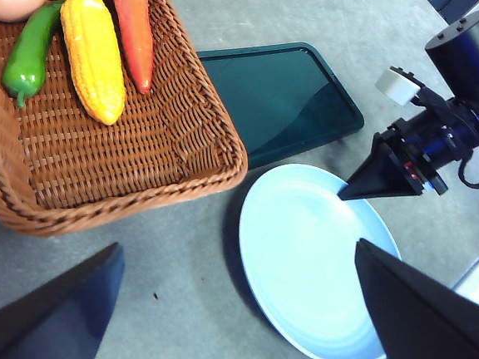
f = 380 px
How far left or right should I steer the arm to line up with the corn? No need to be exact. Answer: left: 13 centimeters
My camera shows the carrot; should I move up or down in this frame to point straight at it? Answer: up
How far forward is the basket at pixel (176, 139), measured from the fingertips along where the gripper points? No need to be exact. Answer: ~25 centimeters
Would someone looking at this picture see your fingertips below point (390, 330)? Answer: no
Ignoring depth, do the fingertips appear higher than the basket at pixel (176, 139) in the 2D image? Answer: no
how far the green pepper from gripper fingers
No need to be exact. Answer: ~29 centimeters
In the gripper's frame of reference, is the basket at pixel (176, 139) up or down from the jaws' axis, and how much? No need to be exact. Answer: down: 4 centimeters
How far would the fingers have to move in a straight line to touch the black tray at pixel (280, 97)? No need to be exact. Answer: ~40 centimeters
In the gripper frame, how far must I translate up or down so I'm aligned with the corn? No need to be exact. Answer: up: 4 centimeters
